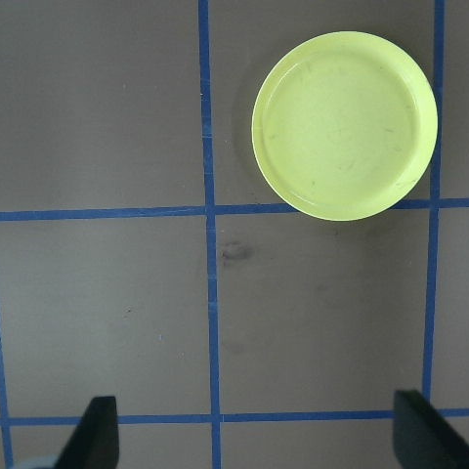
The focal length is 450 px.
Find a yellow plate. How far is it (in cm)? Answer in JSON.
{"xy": [345, 112], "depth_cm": 46.4}
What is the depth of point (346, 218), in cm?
46.6
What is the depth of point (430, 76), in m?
0.461
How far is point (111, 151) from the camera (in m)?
0.477
